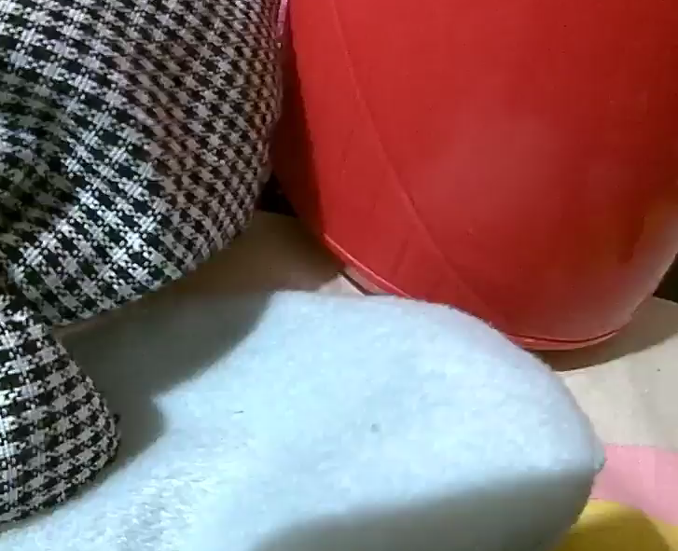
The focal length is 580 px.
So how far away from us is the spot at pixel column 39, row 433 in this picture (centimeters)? 6.6 cm
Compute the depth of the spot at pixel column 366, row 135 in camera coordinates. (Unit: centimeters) 12.8 cm
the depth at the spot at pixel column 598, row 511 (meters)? 0.130 m
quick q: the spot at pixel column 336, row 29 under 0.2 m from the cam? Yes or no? yes
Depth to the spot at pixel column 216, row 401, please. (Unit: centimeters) 8.5 cm
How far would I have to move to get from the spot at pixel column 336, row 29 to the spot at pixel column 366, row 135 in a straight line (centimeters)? 2.5 cm
